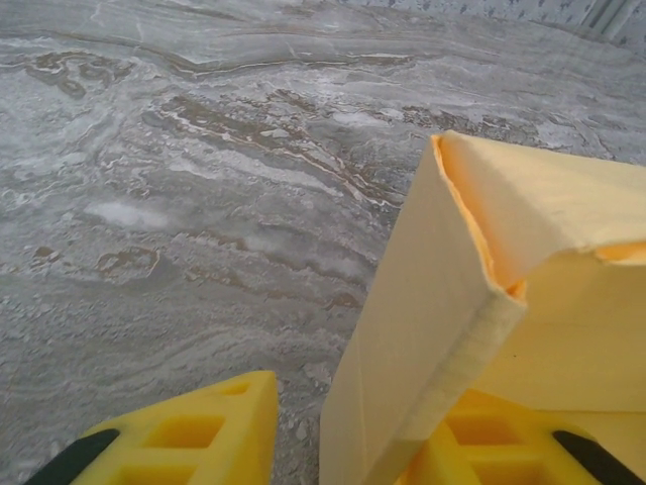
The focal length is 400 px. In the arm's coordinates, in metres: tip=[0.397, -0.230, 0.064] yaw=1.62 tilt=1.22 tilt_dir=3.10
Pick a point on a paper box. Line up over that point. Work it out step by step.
Paper box: at (444, 303)
Going straight down, the gripper lands at: (298, 450)
Offset right in the picture ≈ 0.005 m
Offset up in the picture ≈ -0.005 m (measured in the arm's xy plane; from this camera angle, the point appears above the landing spot)
Picture right, in the arm's axes = (cos(yaw), sin(yaw)) = (cos(1.62), sin(1.62)) = (-0.049, 0.999)
Picture up, in the arm's axes = (-sin(yaw), cos(yaw)) = (-0.999, -0.049)
Move = offset right × picture right + offset up × picture up = 0.005 × (-0.049, 0.999) + (-0.005) × (-0.999, -0.049) = (0.005, 0.005) m
New position = tip + move = (0.397, -0.230) + (0.005, 0.005) = (0.402, -0.225) m
Distance to move = √(0.005² + 0.005²) = 0.007 m
Lined up before the move (within 0.02 m)? 0.007 < 0.02, so yes
